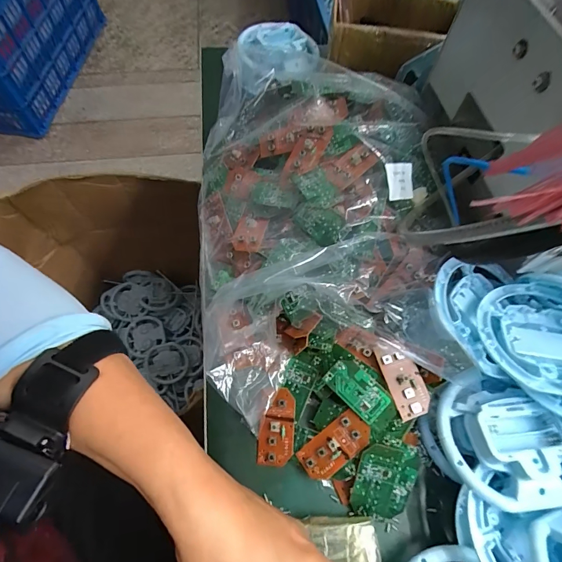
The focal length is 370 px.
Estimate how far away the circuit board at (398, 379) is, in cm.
29.7
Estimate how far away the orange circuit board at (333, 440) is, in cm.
29.1
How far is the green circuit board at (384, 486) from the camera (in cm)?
28.2
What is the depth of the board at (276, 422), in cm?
30.5
